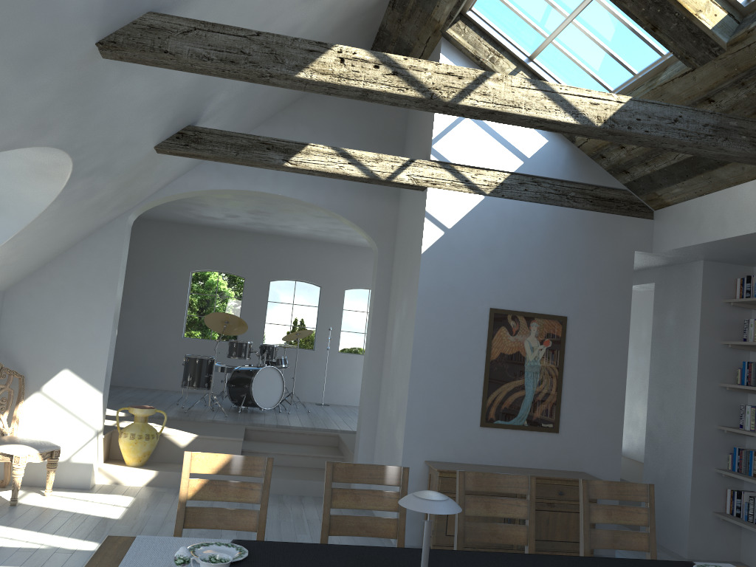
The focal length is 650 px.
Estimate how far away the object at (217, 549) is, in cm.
265.8
